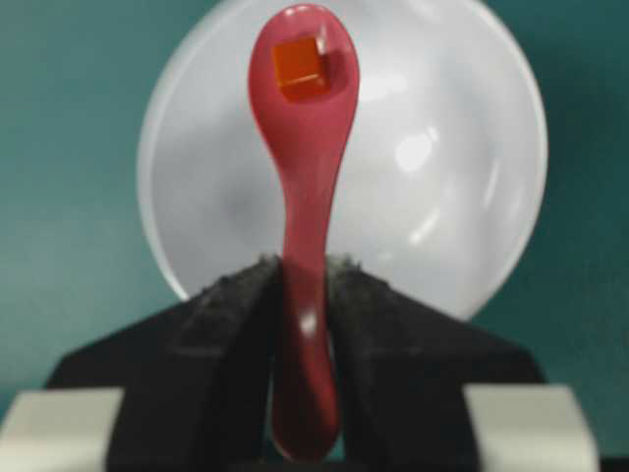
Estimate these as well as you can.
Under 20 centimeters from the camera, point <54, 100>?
Nope.
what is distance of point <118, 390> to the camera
Roughly 7.8 centimeters.
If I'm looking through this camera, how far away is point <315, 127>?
Roughly 15.2 centimeters.
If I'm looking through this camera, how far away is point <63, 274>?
Roughly 33.9 centimeters.
